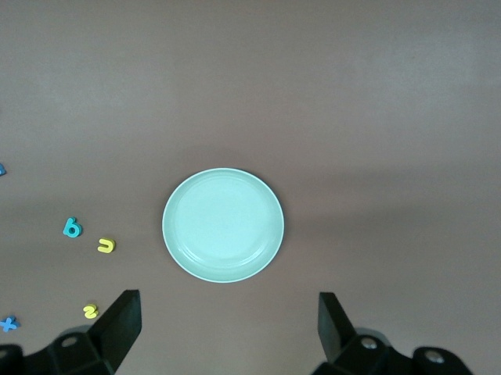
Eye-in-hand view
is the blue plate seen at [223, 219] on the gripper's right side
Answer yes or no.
no
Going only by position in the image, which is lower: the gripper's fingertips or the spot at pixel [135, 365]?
the spot at pixel [135, 365]
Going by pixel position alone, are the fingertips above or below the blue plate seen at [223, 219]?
below
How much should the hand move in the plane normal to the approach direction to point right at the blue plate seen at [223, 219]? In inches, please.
1.4 left and 1.3 down
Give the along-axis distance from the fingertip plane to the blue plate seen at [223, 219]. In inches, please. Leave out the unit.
13.8
